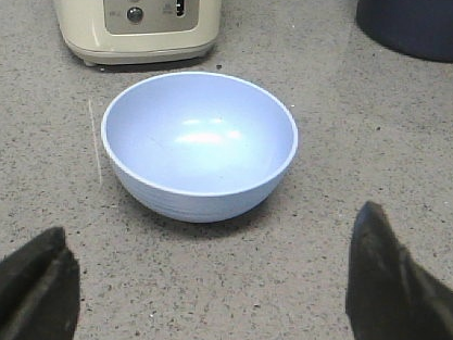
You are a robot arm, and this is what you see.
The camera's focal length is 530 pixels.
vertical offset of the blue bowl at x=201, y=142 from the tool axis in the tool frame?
2.6 inches down
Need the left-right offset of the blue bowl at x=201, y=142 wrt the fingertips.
0.6 inches to the left
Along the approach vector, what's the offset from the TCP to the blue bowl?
11.6 inches
